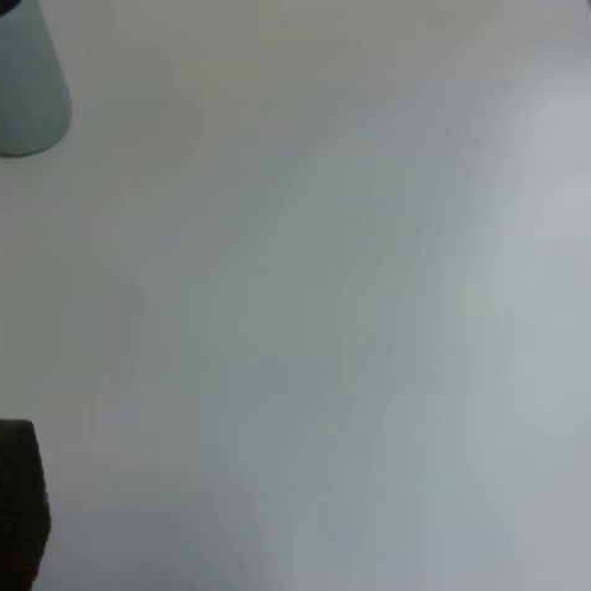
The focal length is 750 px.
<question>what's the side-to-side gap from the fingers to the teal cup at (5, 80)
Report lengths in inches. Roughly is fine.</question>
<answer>7 inches left</answer>
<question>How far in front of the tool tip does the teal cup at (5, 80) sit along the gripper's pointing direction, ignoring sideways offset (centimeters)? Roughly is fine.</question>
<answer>36 centimeters</answer>
